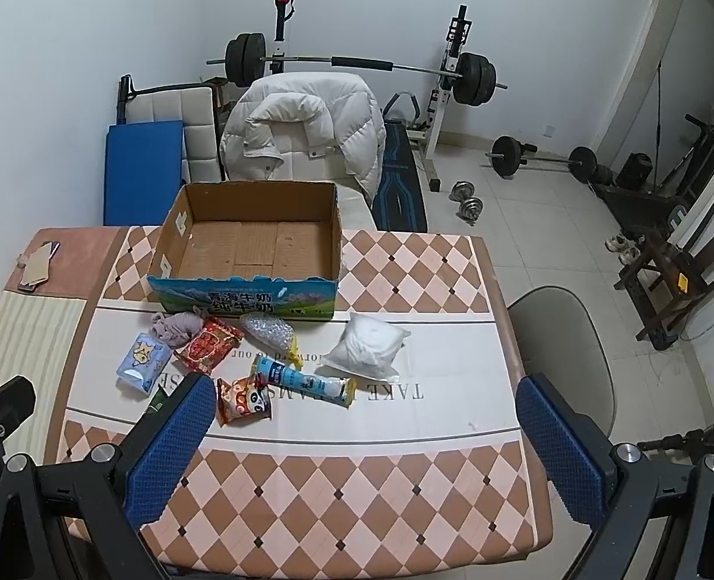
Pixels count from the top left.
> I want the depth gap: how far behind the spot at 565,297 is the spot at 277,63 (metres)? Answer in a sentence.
The spot at 277,63 sits deeper in the scene than the spot at 565,297, by 1.04 metres.
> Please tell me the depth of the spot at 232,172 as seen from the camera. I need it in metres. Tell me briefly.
The spot at 232,172 is at a depth of 1.26 metres.
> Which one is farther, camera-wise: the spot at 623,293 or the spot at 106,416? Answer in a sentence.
Of the two, the spot at 623,293 and the spot at 106,416, the farther is the spot at 623,293.
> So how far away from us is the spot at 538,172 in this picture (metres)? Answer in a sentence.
From the lens, the spot at 538,172 is about 2.29 metres away.
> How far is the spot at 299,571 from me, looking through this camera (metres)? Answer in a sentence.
The distance between the lens and the spot at 299,571 is 0.42 metres.
